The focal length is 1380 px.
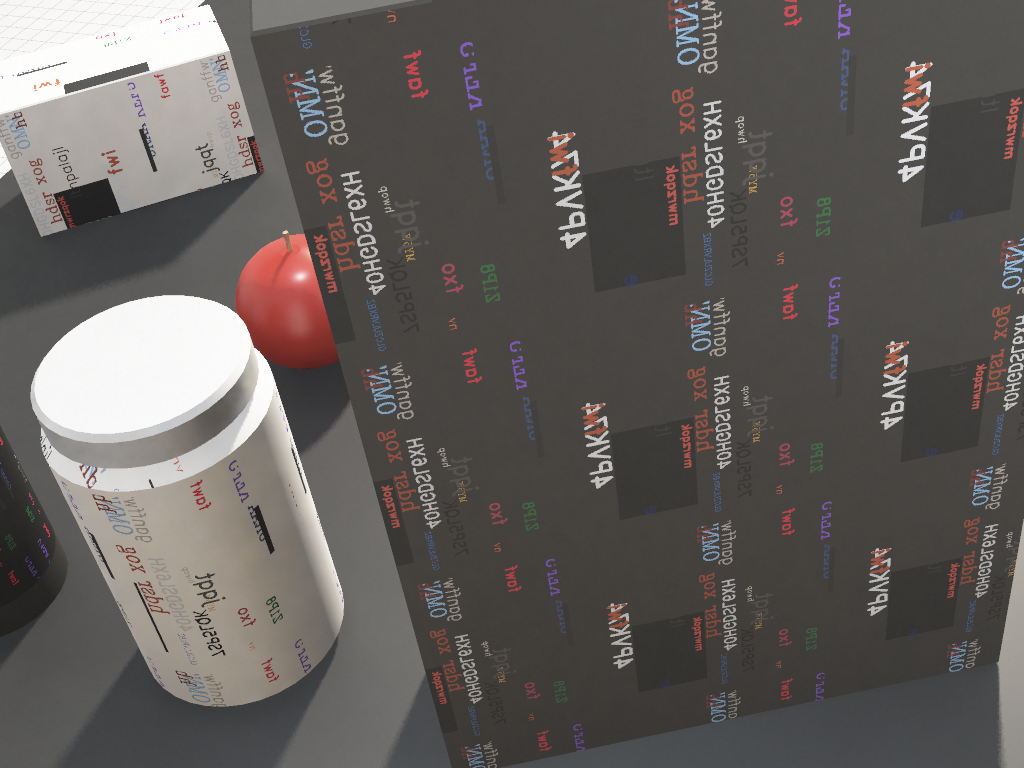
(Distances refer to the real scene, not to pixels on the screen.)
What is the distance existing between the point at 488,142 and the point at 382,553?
0.904 feet

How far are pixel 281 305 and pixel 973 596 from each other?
0.32 m

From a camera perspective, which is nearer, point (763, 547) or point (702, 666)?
point (763, 547)

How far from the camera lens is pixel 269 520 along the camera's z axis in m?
0.46

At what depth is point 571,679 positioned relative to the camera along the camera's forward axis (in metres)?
0.45

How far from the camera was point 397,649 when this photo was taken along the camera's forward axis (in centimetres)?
51.8

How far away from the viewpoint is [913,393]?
1.273 feet

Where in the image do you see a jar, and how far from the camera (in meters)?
(191,496), 0.433 meters

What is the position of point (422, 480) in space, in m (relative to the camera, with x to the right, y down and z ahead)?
(-0.025, 0.027, 0.379)

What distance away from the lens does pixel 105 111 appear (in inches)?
28.87

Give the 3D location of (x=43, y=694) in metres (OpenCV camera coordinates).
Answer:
(-0.178, 0.118, 0.524)

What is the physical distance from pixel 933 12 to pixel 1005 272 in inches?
3.31

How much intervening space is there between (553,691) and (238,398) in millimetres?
140

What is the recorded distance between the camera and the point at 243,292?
621 millimetres

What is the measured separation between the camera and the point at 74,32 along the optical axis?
2885mm

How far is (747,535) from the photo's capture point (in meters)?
0.42

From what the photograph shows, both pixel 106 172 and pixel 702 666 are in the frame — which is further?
pixel 106 172

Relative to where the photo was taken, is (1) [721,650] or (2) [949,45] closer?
(2) [949,45]
